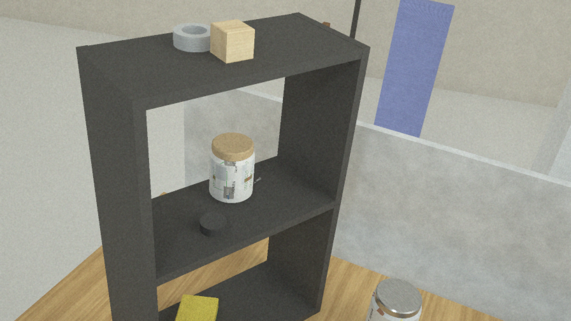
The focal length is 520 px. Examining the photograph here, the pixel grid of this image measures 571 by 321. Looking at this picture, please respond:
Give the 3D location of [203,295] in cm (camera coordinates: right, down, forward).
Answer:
(-15.7, 25.9, 100.0)

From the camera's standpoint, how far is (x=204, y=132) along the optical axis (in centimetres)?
127.8

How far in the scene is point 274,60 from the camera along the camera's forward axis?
64.9 centimetres

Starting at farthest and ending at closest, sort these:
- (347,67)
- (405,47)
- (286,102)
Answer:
(405,47)
(286,102)
(347,67)

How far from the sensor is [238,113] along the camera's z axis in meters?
1.207

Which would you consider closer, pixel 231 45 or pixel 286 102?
pixel 231 45

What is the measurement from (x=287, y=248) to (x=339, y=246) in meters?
0.288

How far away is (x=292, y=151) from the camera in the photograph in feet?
2.984

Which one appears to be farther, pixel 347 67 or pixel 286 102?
pixel 286 102

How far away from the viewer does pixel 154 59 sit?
2.025 ft

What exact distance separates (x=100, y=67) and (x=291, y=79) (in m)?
0.348

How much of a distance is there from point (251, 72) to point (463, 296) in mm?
834

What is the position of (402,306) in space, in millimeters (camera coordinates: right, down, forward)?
(193, 241, 863)

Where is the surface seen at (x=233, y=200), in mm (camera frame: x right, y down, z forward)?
(-81, 63, 814)

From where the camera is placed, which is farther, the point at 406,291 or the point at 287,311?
the point at 287,311

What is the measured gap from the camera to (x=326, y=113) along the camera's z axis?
809mm

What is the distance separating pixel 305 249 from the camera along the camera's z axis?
38.02 inches

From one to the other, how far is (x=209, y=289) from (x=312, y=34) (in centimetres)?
54.2

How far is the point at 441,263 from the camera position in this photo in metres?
1.168

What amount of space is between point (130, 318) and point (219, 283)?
26.3cm

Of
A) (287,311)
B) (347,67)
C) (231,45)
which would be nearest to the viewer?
(231,45)

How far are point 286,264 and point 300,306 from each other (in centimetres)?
8.5

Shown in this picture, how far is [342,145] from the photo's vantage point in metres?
0.800
